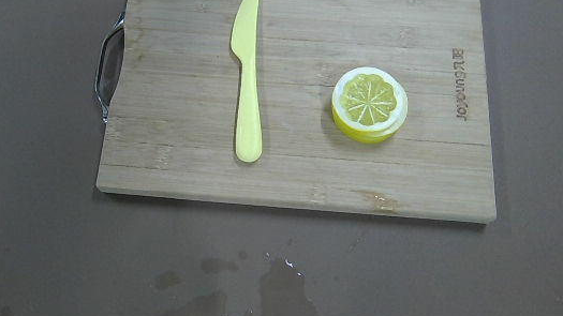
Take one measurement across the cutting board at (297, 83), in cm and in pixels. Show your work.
Physical span ~ 32.3 cm
Edges: (121, 70), (487, 99)
Apparent span = sqrt((487 - 121)**2 + (99 - 70)**2) = 367 px
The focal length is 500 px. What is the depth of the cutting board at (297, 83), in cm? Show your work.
Distance = focal length * physical span / apparent span = 500 * 32.3 / 367 = 44.0 cm
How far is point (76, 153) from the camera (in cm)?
44.2
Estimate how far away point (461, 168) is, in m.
0.413
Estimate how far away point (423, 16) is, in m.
0.459
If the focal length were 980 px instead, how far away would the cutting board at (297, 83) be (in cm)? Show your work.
Distance = focal length * physical span / apparent span = 980 * 32.3 / 367 = 86.3 cm
